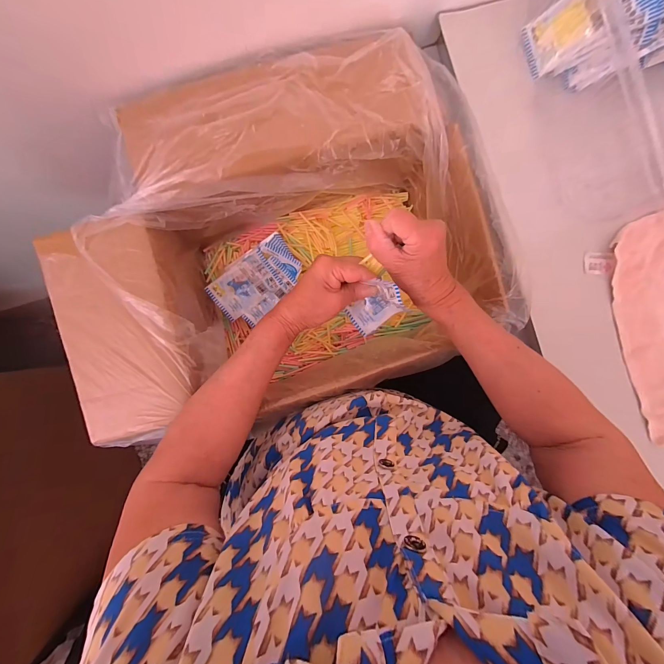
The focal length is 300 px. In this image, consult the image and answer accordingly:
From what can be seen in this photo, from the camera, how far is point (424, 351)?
378mm

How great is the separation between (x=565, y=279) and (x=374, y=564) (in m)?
0.441

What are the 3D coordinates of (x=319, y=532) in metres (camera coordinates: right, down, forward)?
(-0.009, 0.143, 0.215)

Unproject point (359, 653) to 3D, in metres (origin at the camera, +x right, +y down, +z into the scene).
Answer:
(0.012, 0.149, 0.139)

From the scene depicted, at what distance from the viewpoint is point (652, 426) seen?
0.419m

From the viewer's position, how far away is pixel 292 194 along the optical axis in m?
0.388

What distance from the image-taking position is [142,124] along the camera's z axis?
0.353 m

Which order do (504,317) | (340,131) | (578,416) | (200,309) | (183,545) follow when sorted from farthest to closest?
(200,309) → (504,317) → (340,131) → (578,416) → (183,545)

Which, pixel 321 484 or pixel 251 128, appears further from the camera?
pixel 251 128

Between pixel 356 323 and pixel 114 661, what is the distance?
33.5cm

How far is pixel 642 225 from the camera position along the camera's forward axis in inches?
16.25

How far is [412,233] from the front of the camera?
295 millimetres

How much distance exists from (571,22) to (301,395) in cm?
55.1

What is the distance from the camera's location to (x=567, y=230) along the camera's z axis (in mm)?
421

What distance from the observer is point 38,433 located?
1.581 ft

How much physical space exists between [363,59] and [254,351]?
1.142 ft

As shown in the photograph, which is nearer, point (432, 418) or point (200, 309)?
point (432, 418)

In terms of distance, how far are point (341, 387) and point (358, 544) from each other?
0.575ft

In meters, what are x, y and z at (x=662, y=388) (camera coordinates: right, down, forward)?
(0.447, 0.077, 0.419)

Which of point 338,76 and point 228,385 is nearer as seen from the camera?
point 228,385

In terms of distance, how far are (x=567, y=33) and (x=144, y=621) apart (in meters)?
0.697

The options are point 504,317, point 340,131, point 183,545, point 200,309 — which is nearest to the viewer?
point 183,545

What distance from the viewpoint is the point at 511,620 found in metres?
0.148
